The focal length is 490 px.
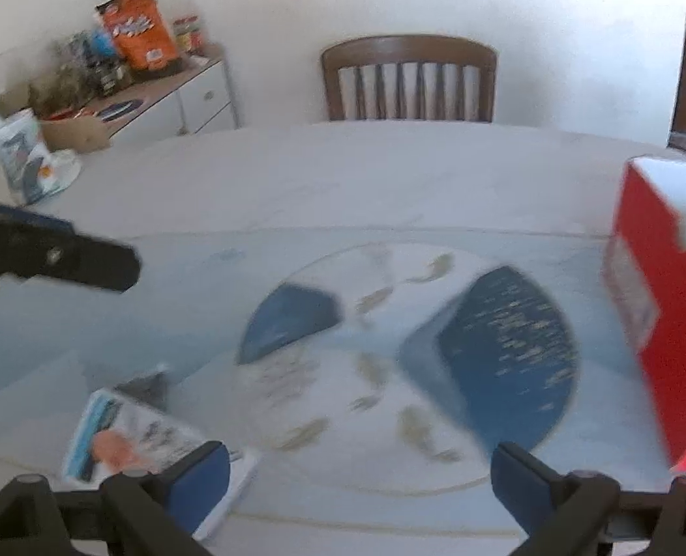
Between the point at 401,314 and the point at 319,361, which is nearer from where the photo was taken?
the point at 319,361

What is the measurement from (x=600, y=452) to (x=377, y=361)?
0.532 feet

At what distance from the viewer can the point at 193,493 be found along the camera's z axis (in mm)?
102

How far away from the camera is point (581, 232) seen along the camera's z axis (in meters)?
0.435

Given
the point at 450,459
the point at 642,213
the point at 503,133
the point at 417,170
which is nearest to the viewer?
the point at 450,459

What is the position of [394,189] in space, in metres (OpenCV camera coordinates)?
(0.055, -0.097, 0.526)

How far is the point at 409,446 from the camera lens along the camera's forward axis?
274mm

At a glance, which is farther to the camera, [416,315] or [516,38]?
[516,38]

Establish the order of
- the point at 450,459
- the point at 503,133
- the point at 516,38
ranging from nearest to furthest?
1. the point at 450,459
2. the point at 503,133
3. the point at 516,38

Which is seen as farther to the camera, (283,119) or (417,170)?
(283,119)

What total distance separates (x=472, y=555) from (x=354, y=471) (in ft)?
0.277

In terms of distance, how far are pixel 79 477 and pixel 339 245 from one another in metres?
0.298

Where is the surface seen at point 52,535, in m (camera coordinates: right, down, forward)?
(-0.047, 0.039, 0.058)

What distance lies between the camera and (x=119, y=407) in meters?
0.284

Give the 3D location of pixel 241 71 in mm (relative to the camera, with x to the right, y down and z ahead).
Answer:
(-295, -607, 1305)

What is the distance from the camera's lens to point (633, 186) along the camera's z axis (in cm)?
31.8

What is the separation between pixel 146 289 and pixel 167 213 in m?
0.149

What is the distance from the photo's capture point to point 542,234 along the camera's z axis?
0.438 m

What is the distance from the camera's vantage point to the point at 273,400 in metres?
0.315

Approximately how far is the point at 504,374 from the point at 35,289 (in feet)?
1.582

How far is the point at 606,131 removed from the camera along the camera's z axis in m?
1.219

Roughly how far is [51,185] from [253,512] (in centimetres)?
65.1

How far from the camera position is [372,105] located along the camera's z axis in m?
1.300
